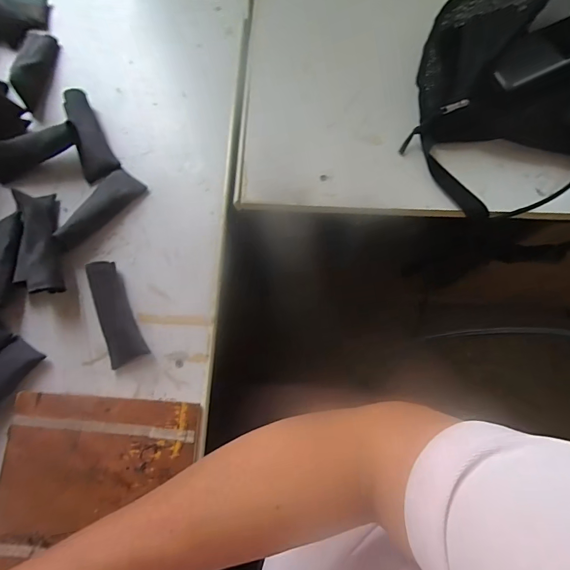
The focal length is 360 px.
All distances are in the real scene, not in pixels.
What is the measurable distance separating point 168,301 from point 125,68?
1.028 ft

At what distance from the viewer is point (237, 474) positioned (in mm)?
189

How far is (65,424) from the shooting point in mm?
352

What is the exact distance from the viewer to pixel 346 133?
1.396ft

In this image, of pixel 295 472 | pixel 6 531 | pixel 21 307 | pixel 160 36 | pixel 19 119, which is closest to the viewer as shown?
pixel 295 472

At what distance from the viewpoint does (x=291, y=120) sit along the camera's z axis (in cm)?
43.6

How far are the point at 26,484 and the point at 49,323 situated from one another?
155mm

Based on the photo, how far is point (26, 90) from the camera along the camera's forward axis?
0.431m

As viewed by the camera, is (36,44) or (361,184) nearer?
(361,184)

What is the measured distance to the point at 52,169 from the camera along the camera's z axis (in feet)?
1.396

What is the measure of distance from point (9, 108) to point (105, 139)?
0.113 m

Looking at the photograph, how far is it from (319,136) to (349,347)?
0.573 metres

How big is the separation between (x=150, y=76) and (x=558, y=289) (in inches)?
46.62

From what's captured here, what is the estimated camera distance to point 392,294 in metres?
0.863

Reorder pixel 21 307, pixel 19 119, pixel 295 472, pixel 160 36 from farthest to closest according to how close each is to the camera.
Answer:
pixel 160 36 → pixel 19 119 → pixel 21 307 → pixel 295 472

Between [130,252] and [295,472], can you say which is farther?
[130,252]

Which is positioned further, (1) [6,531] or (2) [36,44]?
(2) [36,44]

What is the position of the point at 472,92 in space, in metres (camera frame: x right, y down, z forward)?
(0.205, -0.210, 0.398)

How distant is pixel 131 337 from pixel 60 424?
0.102m

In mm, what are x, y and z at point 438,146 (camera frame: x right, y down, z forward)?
(176, -159, 418)

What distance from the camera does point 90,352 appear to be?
0.382 m

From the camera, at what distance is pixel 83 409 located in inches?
13.86

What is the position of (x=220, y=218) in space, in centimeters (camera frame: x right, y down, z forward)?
(-7.3, -7.5, 41.1)
